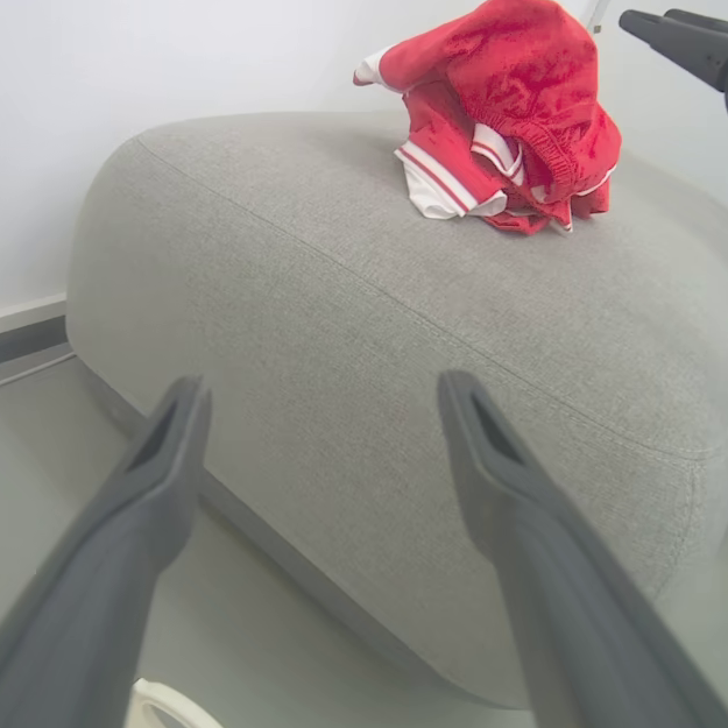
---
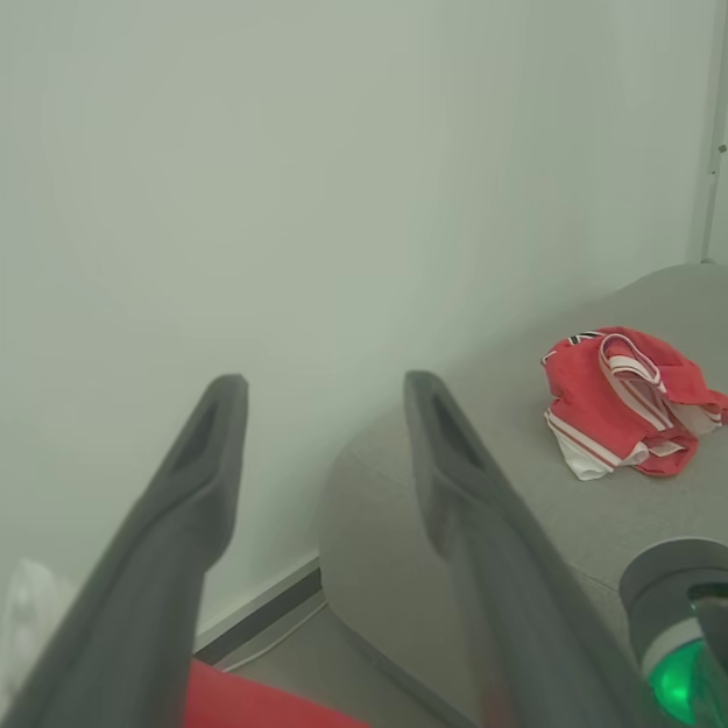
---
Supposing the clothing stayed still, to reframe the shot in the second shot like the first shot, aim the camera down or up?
down
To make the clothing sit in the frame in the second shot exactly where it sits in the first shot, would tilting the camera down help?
yes
